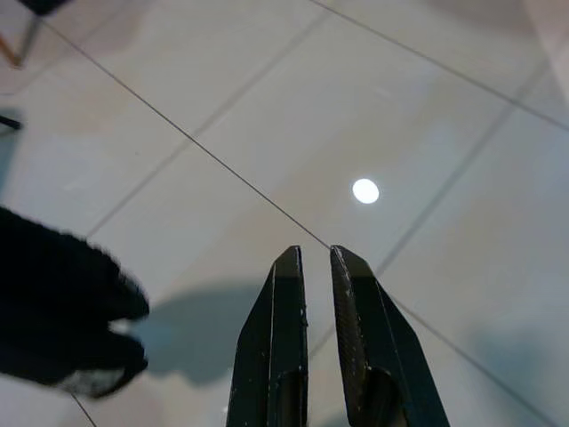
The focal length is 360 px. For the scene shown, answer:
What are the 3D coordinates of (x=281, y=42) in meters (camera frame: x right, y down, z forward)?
(-0.008, -0.469, 1.021)

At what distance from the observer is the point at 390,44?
0.968 m

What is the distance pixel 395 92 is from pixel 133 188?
0.701 meters

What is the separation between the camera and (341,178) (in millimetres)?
844

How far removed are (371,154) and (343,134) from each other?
8.4 centimetres

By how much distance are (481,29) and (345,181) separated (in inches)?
22.65

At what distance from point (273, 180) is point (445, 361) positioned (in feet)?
1.713

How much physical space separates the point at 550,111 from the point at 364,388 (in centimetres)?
103.4

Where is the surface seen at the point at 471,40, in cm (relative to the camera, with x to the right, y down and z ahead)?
(49.5, -44.1, 94.7)

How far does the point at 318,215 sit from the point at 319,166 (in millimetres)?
123

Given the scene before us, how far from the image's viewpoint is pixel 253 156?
0.893m

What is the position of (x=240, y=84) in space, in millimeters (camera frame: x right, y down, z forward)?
(-120, -337, 983)

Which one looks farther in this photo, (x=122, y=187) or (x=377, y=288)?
(x=122, y=187)

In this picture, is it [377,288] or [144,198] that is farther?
[144,198]

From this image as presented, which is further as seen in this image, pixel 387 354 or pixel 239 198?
pixel 239 198

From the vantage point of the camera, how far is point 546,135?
2.744 feet

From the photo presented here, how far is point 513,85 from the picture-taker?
0.885 metres

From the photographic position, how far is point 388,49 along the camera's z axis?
963mm

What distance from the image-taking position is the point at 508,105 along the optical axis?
2.848ft

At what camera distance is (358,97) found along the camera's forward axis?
3.000 ft

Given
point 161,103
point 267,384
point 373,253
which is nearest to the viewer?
point 267,384

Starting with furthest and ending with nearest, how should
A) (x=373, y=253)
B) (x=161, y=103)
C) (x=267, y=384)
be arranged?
(x=161, y=103) > (x=373, y=253) > (x=267, y=384)

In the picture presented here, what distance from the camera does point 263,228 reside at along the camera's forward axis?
822 millimetres
